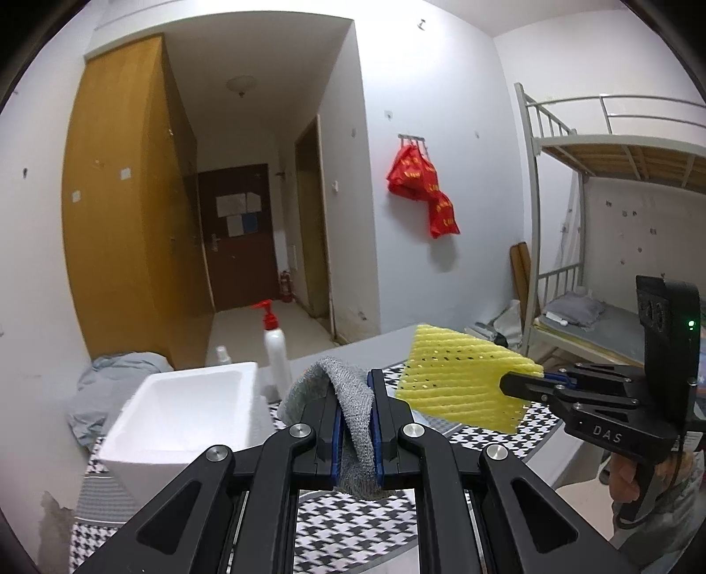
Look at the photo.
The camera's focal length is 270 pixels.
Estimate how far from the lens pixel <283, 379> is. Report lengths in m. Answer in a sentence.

Pixel <283, 379> appears at a camera distance of 0.488m.

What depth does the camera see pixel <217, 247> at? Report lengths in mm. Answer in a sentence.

The distance from the camera to pixel <217, 247> is 3438mm.

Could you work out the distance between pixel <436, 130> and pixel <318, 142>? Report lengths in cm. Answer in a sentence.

The direct distance between pixel <436, 130> and pixel <318, 142> works out to 99.1cm.

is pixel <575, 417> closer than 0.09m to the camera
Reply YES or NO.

NO

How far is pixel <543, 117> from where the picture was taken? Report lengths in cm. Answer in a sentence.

The z-distance from the camera to pixel <543, 117> is 139.9cm.

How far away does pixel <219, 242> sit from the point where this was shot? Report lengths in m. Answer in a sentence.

The range from the camera to pixel <219, 242> is 3.436m.

